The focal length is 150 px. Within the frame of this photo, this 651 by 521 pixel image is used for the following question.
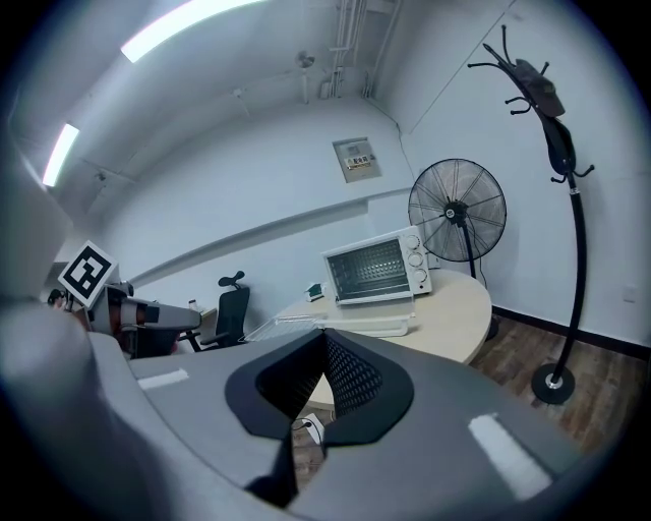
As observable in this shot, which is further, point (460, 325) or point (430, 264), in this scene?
point (430, 264)

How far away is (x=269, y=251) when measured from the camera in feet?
5.291

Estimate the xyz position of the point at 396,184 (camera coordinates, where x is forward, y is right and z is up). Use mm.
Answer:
(1542, 761, 798)

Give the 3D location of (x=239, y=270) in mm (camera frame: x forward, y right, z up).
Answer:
(1598, -989, -153)

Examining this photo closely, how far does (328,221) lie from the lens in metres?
1.642

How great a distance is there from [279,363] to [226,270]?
6.245 feet

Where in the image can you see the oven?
(376,270)

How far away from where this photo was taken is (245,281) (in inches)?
63.06

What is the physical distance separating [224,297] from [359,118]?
8.668ft

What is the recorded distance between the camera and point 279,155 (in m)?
1.473

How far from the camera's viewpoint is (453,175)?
0.835m

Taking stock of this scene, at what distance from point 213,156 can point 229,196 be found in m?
0.657

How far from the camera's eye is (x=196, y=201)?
55.87 inches

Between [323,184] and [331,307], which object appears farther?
[323,184]

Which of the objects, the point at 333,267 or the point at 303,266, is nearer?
the point at 333,267

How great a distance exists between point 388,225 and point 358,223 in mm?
322

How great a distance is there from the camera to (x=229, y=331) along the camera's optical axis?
1.196m

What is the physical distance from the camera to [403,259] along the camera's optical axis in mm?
531
